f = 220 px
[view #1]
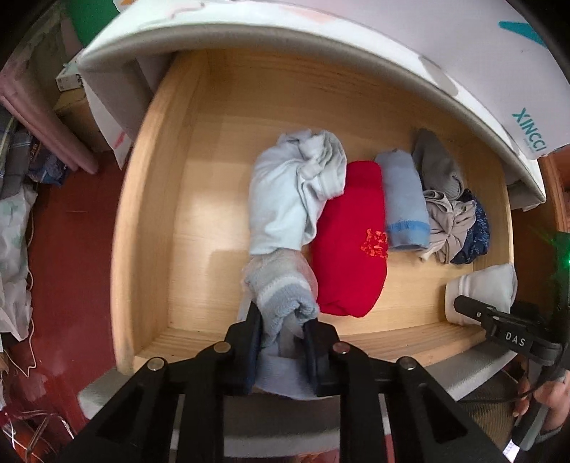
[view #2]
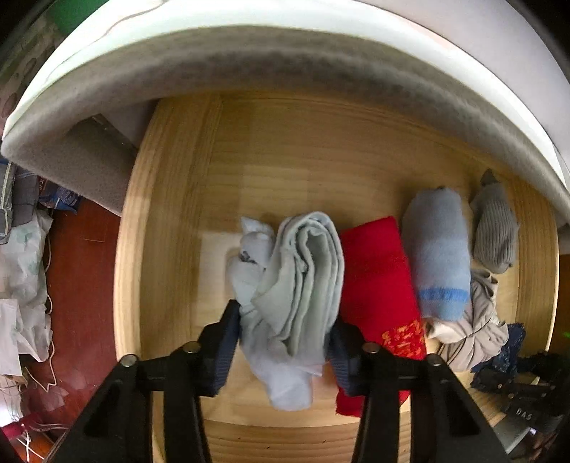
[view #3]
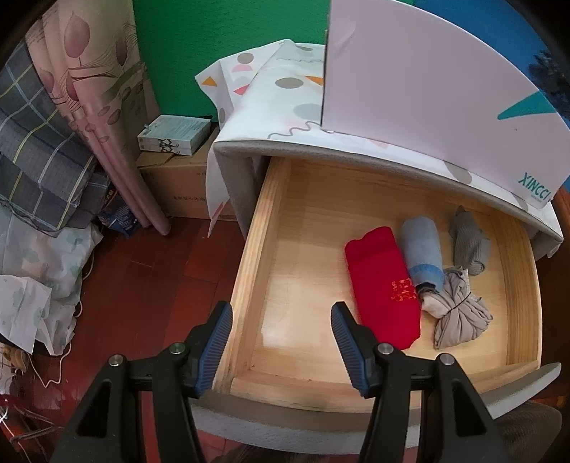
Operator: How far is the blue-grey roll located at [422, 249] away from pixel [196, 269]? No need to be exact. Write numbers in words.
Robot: Fifty-six centimetres.
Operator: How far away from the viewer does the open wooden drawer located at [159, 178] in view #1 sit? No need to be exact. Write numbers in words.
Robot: Thirteen centimetres.
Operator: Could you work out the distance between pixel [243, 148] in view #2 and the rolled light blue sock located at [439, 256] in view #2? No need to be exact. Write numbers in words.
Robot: Seventeen centimetres.
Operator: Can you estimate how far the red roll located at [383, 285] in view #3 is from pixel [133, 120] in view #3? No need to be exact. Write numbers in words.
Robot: Sixty-three centimetres.
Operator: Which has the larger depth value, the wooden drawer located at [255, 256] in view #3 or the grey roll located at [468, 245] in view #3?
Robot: The grey roll.
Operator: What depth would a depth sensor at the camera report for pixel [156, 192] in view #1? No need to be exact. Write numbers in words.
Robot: Thirteen centimetres.
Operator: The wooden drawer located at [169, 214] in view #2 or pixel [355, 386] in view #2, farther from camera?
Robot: The wooden drawer located at [169, 214] in view #2.
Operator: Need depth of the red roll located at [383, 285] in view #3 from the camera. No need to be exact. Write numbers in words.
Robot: Twenty centimetres.
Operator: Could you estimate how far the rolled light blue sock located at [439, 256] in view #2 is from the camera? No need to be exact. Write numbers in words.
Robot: Twelve centimetres.
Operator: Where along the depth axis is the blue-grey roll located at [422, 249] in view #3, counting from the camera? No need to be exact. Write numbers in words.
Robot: Twenty-one centimetres.
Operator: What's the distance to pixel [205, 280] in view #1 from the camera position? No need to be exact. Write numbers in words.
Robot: Eighteen centimetres.
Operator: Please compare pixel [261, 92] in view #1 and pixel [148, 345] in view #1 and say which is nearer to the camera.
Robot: Pixel [148, 345] in view #1.
